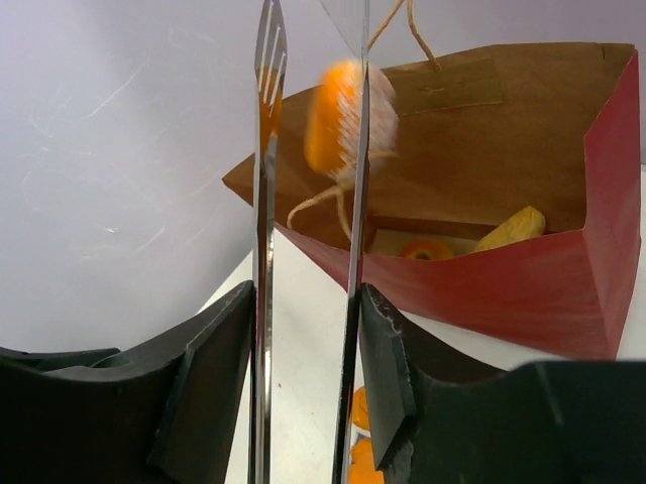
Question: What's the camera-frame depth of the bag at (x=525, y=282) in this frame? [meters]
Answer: It's about 0.246 m away.

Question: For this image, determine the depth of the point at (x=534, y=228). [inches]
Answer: 15.1 in, roughly.

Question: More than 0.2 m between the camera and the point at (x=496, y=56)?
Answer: yes

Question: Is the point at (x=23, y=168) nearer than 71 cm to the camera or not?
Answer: yes

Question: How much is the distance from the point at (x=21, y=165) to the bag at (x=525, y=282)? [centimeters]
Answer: That's roughly 61.3 cm.

